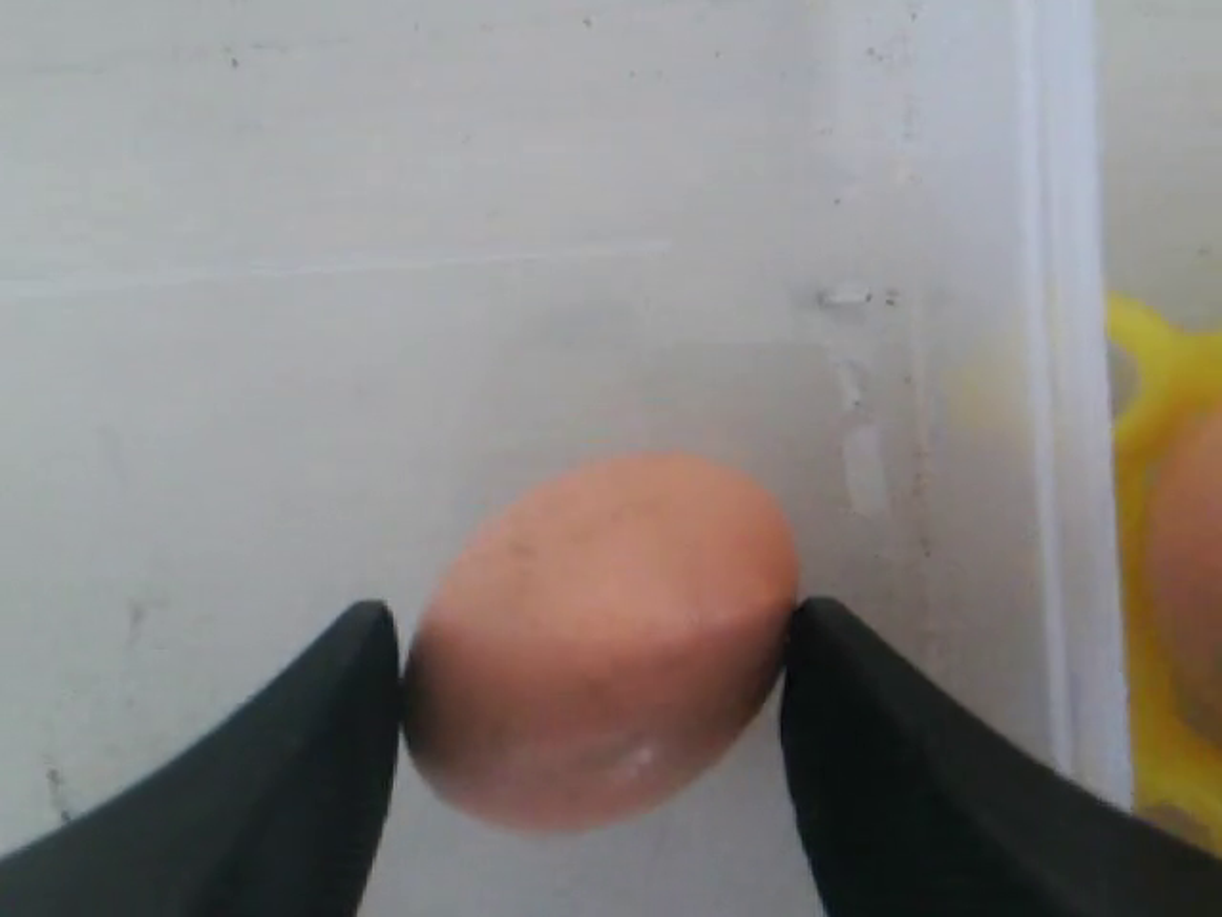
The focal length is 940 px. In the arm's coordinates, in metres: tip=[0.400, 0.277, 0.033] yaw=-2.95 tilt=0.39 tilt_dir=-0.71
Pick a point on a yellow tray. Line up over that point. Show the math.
Yellow tray: at (1177, 363)
Where the gripper would land: (604, 670)
Gap right in the image ~ 0.074 m
Gap up in the image ~ 0.041 m
Image right, in the arm's axes = (cos(yaw), sin(yaw)) = (cos(-2.95), sin(-2.95)) = (-0.982, -0.190)
Image up, in the arm's axes = (-sin(yaw), cos(yaw)) = (0.190, -0.982)
Move = gap right * image right + gap up * image up = 0.074 * (-0.982, -0.190) + 0.041 * (0.190, -0.982) = (-0.065, -0.054) m
Target = tip + move = (0.400, 0.277) + (-0.065, -0.054) = (0.335, 0.223) m
Distance to move = sqrt((-0.065)**2 + (-0.054)**2) = 0.085 m
Already lined up (within 0.02 m)? 0.085 >= 0.02, so no
